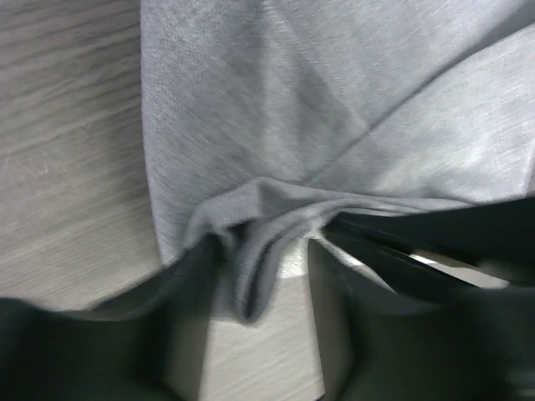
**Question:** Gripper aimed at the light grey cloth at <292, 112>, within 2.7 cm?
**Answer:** nope

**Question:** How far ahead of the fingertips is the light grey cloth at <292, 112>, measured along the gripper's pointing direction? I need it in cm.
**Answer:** 4 cm

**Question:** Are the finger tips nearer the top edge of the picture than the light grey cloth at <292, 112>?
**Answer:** nope

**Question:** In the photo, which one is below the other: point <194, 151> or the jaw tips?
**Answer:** the jaw tips

